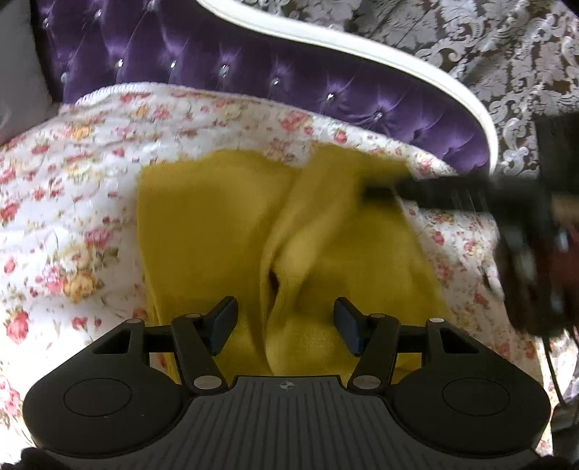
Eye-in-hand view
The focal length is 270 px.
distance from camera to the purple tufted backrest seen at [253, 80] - 0.401 meters
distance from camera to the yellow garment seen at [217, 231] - 0.170 meters
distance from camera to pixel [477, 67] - 0.400 meters
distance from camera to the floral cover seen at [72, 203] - 0.174 meters
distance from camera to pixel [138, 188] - 0.193 meters
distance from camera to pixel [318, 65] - 0.388 meters
